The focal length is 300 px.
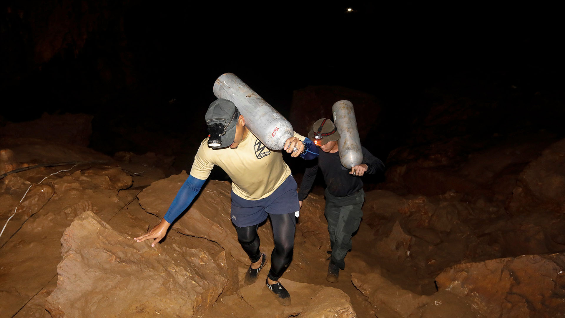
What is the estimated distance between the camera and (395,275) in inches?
165

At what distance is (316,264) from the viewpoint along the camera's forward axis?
4285mm

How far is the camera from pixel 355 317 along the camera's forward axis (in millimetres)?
2709

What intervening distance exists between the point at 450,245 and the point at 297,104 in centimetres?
604

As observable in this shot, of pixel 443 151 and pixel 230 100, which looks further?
pixel 443 151

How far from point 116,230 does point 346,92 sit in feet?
26.1

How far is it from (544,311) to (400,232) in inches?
75.6

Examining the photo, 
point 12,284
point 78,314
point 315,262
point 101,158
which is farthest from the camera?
point 101,158

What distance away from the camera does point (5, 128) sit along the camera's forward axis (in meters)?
7.69

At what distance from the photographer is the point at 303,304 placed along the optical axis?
305 cm

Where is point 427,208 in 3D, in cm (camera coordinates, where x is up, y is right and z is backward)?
(-86, 252, -523)

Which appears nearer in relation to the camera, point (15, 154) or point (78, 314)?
point (78, 314)

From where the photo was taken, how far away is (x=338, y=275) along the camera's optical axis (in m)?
4.04

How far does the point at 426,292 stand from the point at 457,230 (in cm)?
146

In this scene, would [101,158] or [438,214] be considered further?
[101,158]

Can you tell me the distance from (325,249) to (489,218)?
2.69 m

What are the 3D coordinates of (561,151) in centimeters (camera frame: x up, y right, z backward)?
(12, 416, -450)

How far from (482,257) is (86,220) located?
4.73 meters

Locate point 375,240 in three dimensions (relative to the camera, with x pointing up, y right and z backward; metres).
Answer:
(-1.34, 1.53, -4.96)

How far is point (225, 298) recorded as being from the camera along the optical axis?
304 centimetres

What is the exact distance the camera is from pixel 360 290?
3.75 m

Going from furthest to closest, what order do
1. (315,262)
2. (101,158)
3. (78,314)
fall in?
(101,158)
(315,262)
(78,314)

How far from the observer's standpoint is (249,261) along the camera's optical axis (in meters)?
3.54
